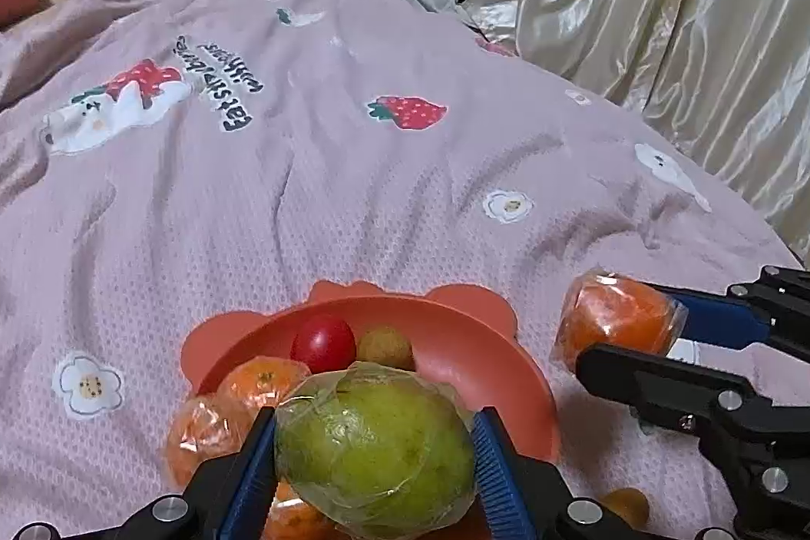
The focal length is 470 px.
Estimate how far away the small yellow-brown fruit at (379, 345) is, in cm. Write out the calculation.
Actual size ≈ 2.5 cm
Edges: (357, 341), (412, 352)
Size in the image = √((412 - 357)² + (352 - 341)²) = 56 px
Depth = focal length × actual size / size in the image = 470 × 2.5 / 56 = 21.0 cm
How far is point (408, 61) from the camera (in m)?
0.450
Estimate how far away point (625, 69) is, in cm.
116.7
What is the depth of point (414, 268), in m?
0.258
